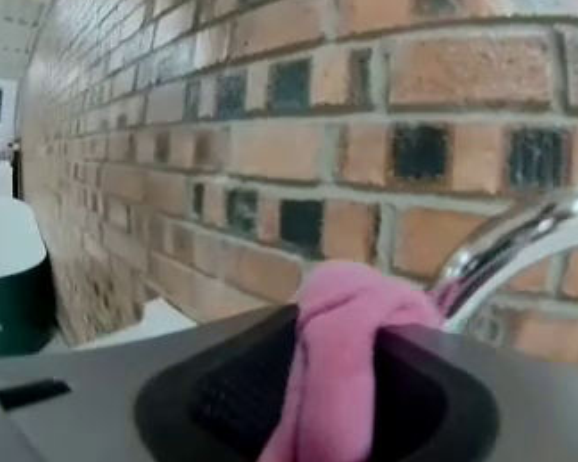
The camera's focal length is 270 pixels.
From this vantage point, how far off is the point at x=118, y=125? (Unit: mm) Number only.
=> 448
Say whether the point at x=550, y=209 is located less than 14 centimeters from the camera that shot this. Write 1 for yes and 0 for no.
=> 1
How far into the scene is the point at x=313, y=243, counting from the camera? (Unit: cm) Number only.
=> 23.7
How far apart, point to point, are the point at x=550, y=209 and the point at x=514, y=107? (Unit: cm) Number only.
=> 10.0
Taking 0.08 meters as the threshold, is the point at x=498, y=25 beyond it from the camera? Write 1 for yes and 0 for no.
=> 1
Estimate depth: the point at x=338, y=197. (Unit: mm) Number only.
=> 212
